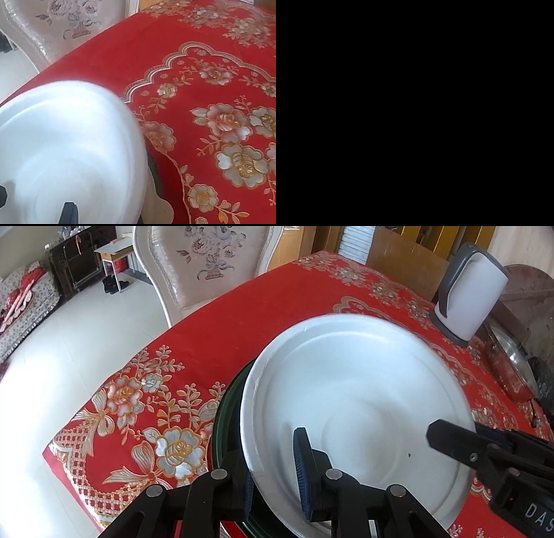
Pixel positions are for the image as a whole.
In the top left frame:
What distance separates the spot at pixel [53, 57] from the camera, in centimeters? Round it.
74cm.
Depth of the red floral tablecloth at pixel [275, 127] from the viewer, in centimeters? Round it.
26cm.
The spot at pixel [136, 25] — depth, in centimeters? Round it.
47cm.
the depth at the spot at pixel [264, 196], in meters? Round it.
0.20m.
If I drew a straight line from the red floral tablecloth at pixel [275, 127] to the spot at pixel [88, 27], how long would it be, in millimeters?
645mm.
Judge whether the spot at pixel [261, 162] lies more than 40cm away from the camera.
No.
